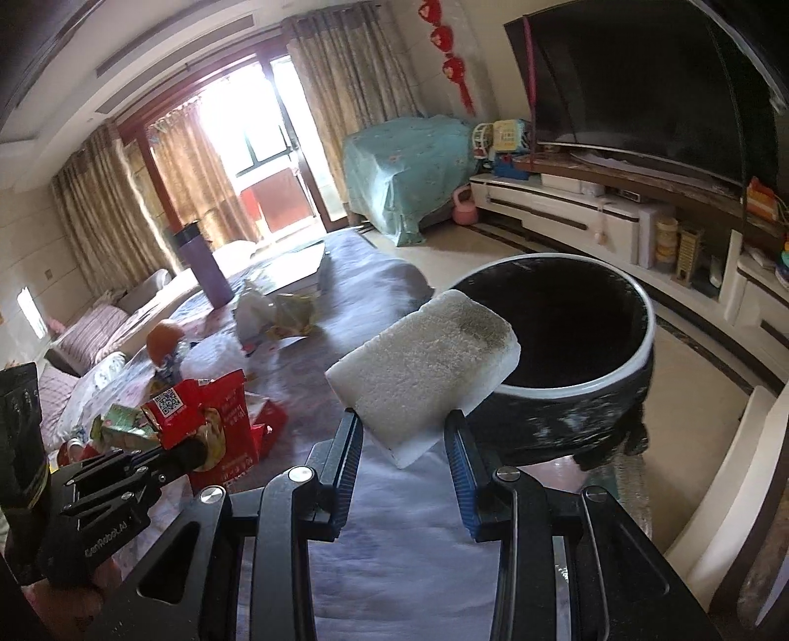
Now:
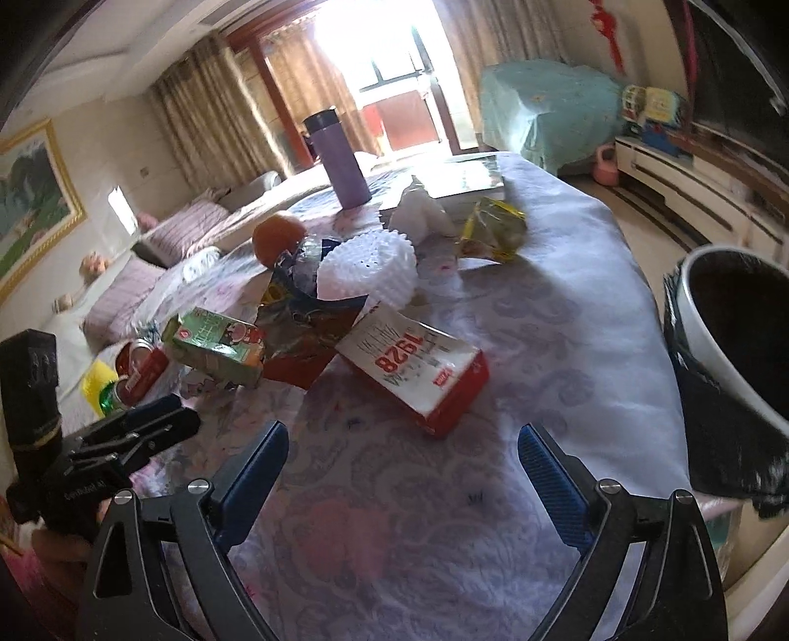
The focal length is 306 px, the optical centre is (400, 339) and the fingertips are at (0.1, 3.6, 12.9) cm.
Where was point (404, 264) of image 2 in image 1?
[231, 354]
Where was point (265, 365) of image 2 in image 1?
[162, 436]
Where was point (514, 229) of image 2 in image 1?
[311, 310]
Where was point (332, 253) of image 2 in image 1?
[189, 354]
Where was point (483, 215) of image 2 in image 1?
[287, 305]
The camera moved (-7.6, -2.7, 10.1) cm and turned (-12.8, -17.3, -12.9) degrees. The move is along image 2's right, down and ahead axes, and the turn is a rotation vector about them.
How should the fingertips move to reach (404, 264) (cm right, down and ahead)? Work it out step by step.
Match in image 1: (231, 354)
Lens distortion: too large to triangulate
Estimated depth ≈ 20.6 cm
Right of the camera ≈ 0.2 cm
Down from the camera ≈ -5.2 cm
Offset = (right, down, depth) - fingertips = (0.2, -5.2, 20.6) - (0.1, 3.6, 12.9) = (0.1, -8.8, 7.7) cm
If I closed now, would that point be between the fingertips? no
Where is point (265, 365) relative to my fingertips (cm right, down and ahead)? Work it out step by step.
Match in image 1: (162, 436)
Lens distortion: too large to triangulate
Estimated depth ≈ 18.0 cm
Right of the camera ≈ -8.6 cm
Down from the camera ≈ 1.6 cm
Offset = (right, down, depth) - fingertips = (-8.6, 1.6, 18.0) - (0.1, 3.6, 12.9) = (-8.7, -2.0, 5.1) cm
If I closed now, would that point be between the fingertips? no
